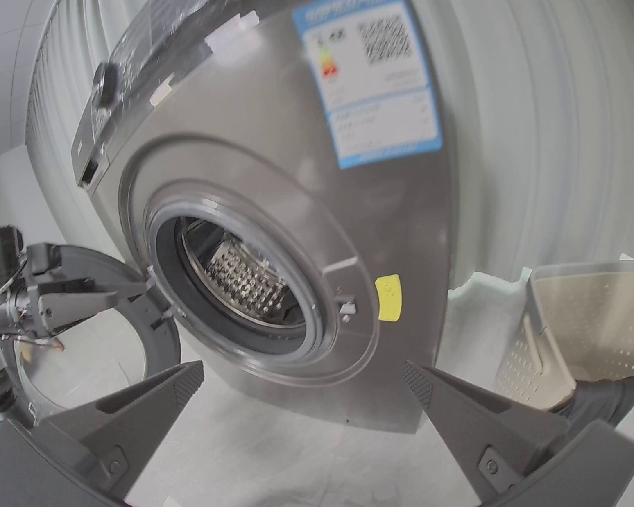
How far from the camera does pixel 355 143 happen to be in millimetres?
129

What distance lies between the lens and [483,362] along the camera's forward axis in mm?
488

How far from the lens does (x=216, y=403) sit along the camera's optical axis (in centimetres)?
59.9

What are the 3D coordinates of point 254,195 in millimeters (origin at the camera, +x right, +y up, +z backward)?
(-56, 53, -185)

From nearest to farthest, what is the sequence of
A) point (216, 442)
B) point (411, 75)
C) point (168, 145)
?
point (411, 75), point (168, 145), point (216, 442)

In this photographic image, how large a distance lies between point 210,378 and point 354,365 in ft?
2.329

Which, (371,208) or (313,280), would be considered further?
(313,280)

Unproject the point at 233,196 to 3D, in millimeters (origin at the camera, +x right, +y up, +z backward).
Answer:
(-82, 56, -195)

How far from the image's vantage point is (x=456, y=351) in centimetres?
55.1

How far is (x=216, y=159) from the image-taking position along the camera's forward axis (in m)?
0.172

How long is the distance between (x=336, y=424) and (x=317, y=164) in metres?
0.630

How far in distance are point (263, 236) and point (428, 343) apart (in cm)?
21.0

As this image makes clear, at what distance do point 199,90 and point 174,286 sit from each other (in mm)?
353

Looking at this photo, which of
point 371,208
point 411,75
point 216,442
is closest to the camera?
point 411,75

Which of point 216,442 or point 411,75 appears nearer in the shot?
point 411,75

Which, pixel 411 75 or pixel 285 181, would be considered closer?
pixel 411 75

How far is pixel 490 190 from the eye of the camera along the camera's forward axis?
578 mm

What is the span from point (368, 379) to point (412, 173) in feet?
0.955

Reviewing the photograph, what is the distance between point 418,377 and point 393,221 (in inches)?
4.11

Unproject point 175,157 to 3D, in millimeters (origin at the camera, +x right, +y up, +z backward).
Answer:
(-148, 103, -184)

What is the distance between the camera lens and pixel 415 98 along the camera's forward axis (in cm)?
10.2

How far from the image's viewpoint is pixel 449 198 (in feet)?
0.424

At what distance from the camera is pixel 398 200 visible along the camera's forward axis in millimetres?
141
